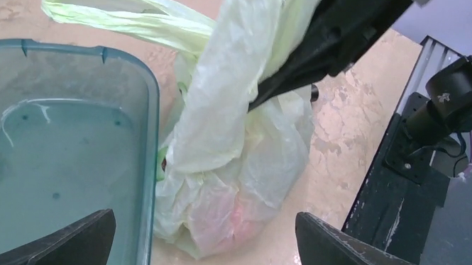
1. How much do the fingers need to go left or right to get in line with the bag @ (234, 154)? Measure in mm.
right 20
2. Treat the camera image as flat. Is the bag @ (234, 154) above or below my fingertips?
above
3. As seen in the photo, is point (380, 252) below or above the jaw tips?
below
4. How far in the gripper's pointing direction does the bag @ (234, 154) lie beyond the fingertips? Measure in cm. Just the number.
9.3
